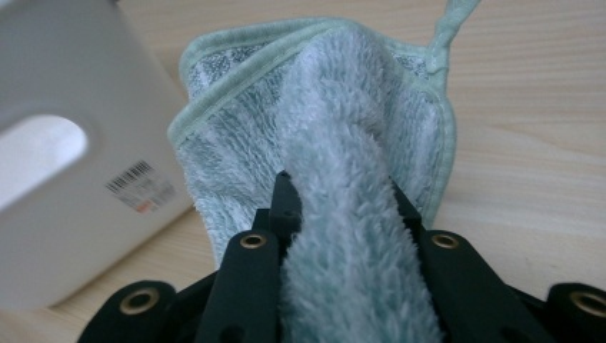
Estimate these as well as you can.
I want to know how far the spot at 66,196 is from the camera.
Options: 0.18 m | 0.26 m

0.18 m

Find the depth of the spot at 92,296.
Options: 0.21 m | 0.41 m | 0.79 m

0.21 m

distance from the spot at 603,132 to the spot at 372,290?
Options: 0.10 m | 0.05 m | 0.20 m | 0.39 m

0.20 m

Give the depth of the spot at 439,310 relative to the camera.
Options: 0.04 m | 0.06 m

0.06 m

